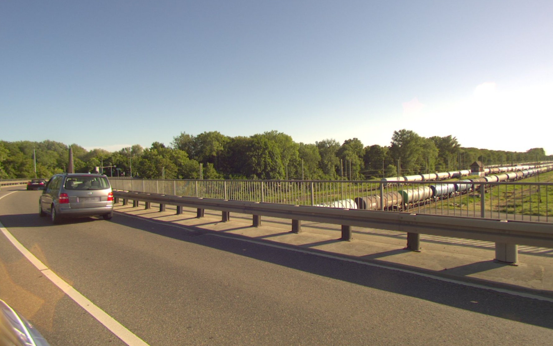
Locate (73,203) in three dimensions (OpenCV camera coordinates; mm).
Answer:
(-5760, 826, 8716)

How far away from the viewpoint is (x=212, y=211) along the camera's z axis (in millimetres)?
11120

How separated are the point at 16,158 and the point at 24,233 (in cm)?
7874

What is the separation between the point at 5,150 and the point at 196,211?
8220 centimetres

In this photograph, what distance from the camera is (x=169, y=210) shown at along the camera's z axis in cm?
1211

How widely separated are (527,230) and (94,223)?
10.8 metres

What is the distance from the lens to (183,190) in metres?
16.1

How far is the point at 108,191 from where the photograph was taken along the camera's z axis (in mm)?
9219

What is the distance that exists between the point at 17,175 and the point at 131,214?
7914 cm

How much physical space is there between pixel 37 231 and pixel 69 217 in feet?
3.23

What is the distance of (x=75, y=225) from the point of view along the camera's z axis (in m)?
9.61

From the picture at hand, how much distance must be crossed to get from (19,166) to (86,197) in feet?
258

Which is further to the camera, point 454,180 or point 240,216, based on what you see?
point 240,216

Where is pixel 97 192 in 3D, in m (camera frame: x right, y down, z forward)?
(-5.25, 0.55, 9.04)

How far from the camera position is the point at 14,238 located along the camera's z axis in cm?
749

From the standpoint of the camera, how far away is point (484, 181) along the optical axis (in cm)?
717

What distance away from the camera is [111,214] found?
366 inches

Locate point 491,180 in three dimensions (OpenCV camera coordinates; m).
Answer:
(4.81, 0.17, 7.12)

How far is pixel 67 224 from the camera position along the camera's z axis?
29.2 ft

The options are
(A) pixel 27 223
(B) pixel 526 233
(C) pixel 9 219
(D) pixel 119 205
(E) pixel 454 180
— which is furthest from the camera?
(C) pixel 9 219

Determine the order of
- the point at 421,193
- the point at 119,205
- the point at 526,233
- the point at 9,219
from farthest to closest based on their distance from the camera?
the point at 9,219
the point at 119,205
the point at 421,193
the point at 526,233

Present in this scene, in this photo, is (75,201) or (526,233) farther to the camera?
(75,201)

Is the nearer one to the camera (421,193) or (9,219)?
(421,193)
